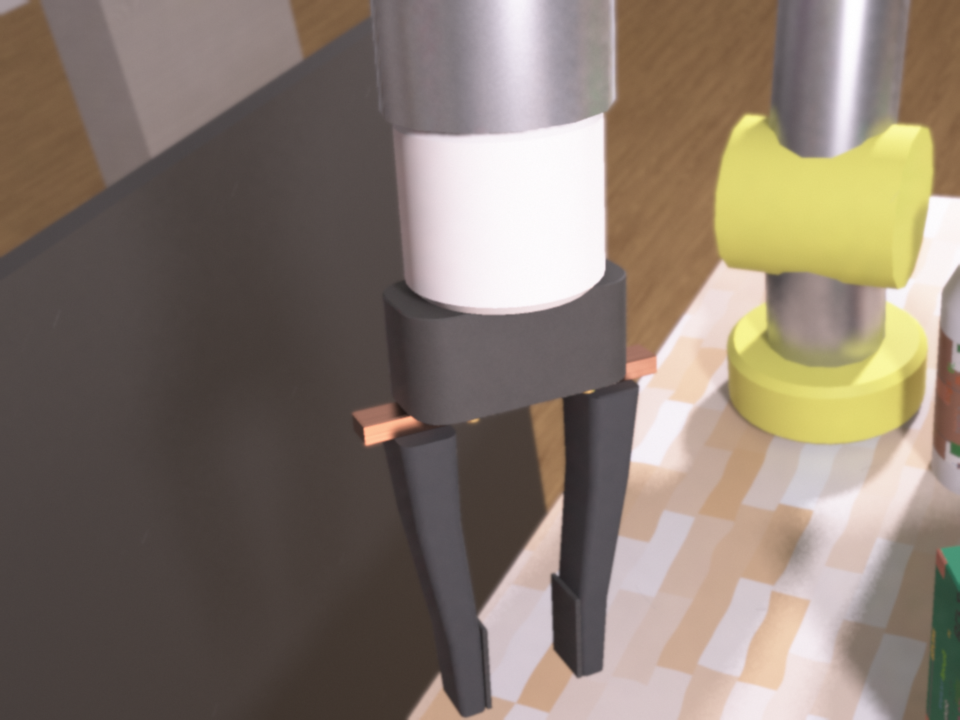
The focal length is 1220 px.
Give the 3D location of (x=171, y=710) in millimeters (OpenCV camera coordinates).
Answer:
(-185, 210, 732)

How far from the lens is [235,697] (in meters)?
0.785

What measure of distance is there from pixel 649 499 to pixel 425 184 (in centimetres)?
33.6

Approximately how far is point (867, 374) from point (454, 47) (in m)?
0.384

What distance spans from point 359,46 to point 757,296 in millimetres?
303

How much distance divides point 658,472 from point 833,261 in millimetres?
135

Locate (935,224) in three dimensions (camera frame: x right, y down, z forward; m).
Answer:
(0.287, -0.085, 0.770)

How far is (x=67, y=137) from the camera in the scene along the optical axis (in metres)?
3.812

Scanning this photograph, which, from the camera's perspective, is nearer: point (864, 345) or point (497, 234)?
point (497, 234)

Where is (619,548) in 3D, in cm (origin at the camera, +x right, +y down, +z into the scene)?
(6.5, 8.8, 56.9)

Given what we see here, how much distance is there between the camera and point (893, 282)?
55.6 cm

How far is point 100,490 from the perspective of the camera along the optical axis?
65.4cm

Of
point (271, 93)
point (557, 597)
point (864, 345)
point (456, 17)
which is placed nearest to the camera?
point (456, 17)

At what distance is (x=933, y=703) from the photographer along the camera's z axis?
17.32 inches

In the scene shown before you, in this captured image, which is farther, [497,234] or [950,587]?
[950,587]

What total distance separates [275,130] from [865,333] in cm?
36.4

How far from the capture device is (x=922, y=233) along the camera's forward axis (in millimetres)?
592

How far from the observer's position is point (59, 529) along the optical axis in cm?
63.3

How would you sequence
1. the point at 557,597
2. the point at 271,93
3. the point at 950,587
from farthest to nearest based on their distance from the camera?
the point at 271,93
the point at 950,587
the point at 557,597

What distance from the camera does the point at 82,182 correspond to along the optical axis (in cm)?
348.2

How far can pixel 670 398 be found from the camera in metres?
0.660

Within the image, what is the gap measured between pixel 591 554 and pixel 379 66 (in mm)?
153

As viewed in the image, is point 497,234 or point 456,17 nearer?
point 456,17
